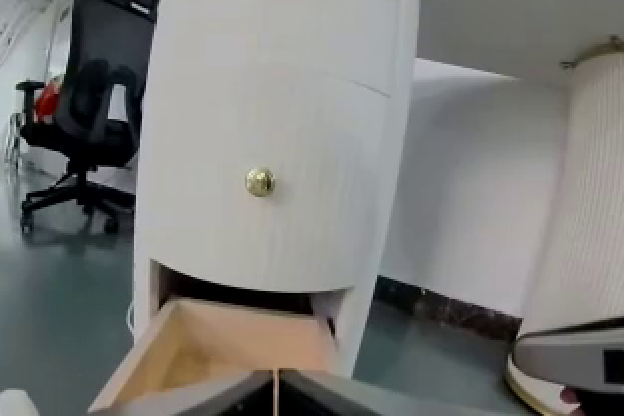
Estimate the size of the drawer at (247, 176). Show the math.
Actual span ≈ 27.9 cm
Endpoints: (141, 164), (382, 192)
Span in the image = sqrt((382 - 141)^2 + (192 - 164)^2) = 243 px
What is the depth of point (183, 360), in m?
0.42
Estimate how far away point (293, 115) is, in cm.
27.2
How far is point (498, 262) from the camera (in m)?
0.70
